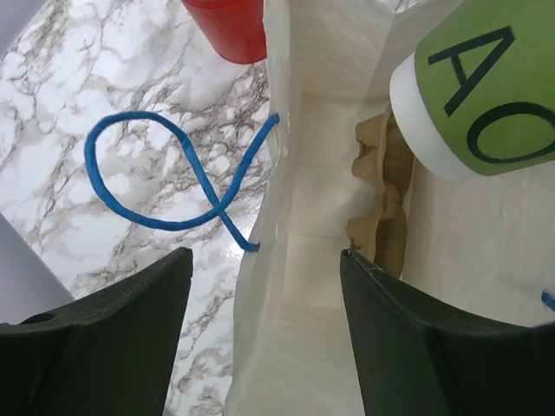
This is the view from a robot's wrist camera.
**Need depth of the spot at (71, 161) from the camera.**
The depth is 48.4 centimeters.

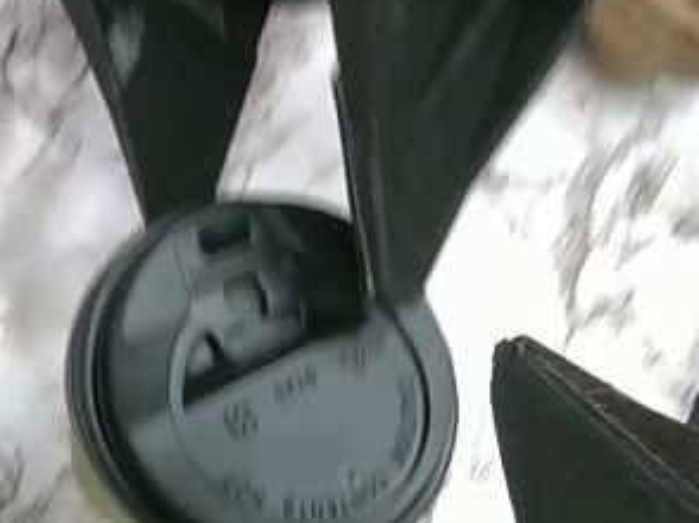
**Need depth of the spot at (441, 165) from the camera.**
The depth is 19.9 centimeters.

